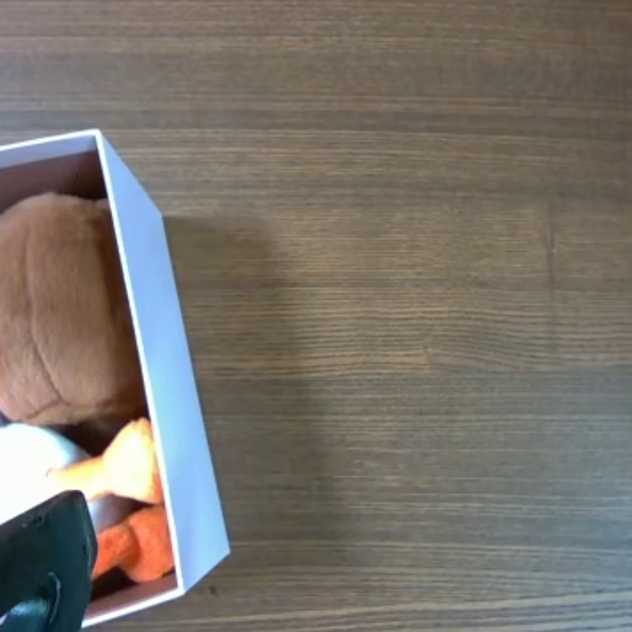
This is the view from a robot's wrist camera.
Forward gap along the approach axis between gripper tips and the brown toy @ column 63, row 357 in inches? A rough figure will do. 5
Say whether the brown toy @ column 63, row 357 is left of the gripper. yes
